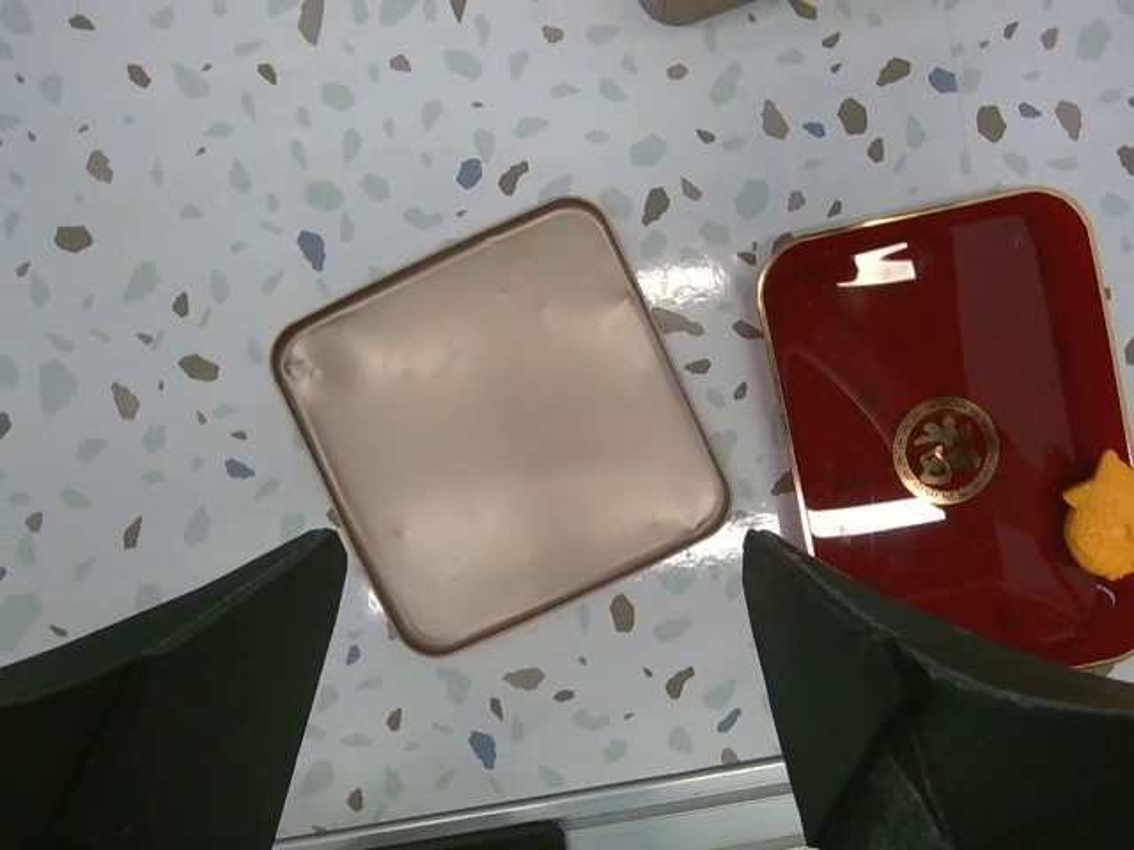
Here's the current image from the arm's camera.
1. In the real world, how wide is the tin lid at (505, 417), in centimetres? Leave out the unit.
18.5
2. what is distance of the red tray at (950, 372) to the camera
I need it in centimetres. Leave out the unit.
35.2
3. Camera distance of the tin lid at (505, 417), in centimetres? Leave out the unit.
35.2
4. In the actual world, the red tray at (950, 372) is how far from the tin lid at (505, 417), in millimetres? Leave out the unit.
229
